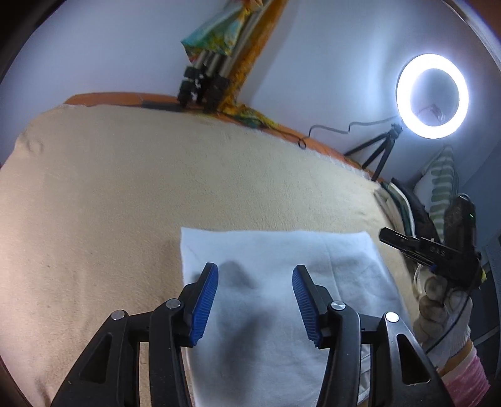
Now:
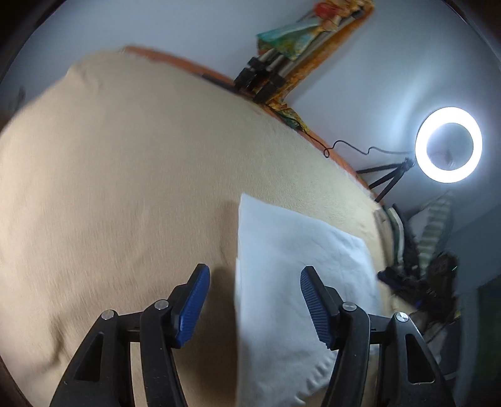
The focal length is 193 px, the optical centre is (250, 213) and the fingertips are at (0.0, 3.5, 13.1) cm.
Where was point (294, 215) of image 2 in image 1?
[260, 234]
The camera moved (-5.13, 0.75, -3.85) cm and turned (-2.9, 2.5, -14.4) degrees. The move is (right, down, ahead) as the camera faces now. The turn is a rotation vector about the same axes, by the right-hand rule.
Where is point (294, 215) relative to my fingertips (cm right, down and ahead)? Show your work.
In image 1: (260, 234)
Lens distortion: small
Without the rotation = (260, 234) rotated by (2.9, -2.5, 14.4) degrees = (247, 225)
Parallax in x = 247 − 294 = -47 px
Pixels from centre = 247 − 250 = -3 px
Depth = (focal length × move right − pixels from centre × move ahead) ÷ parallax = (193 × (-5.13) − (-3) × (-3.85)) ÷ (-47) = (-990.09 − 11.55) ÷ (-47) = -1001.64 ÷ (-47) = 21.3 cm
Right of the camera = (x − centre x) × depth ÷ focal length = (294 − 250) × 21.3 ÷ 193 = 4.9 cm
Down from the camera = (y − centre y) × depth ÷ focal length = (215 − 213) × 21.3 ÷ 193 = 0.2 cm
From the fingertips = (right, down, depth) − fingertips = (4.9, 0.2, 21.3) − (0.0, 3.5, 13.1) = (4.9, -3.3, 8.2) cm
If I closed now, would that point be between the fingertips? no
